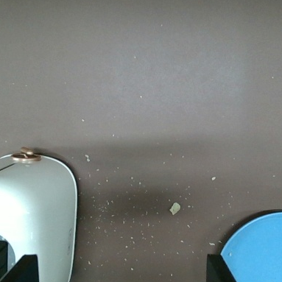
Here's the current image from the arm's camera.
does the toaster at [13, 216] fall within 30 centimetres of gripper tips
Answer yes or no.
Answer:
Yes
